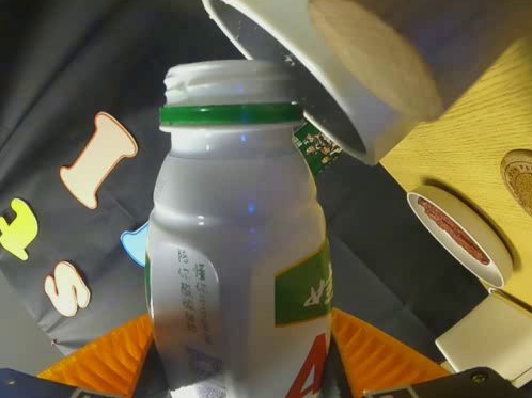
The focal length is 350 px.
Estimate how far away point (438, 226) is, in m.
0.470
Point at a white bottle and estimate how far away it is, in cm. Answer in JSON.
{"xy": [236, 265], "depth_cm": 8.0}
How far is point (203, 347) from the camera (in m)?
0.087
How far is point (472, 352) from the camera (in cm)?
37.9
